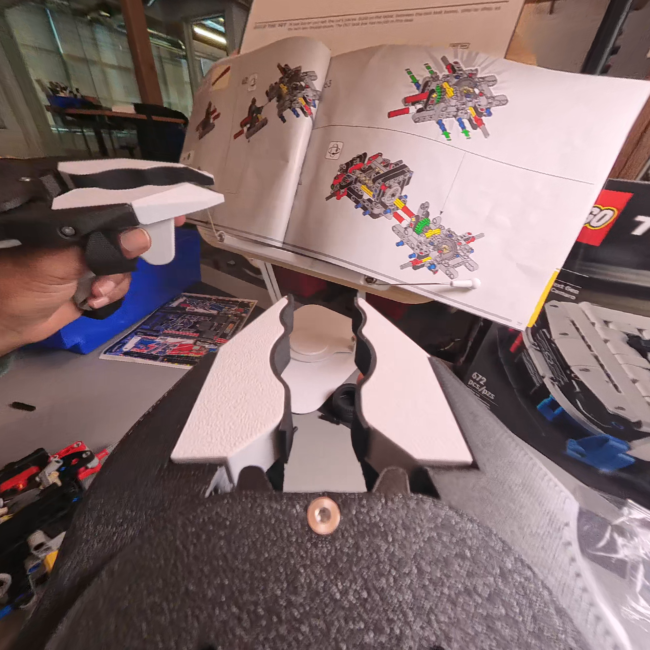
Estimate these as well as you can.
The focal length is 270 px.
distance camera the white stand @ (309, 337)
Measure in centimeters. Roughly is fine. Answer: ~43 centimeters.
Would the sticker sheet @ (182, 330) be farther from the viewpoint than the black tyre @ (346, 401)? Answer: Yep.
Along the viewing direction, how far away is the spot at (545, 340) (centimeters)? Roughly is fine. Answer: ~27 centimeters.
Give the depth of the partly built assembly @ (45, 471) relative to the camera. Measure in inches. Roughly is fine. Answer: ~8 inches.
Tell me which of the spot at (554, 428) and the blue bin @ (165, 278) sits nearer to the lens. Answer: The spot at (554, 428).
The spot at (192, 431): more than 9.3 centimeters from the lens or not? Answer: Nope.
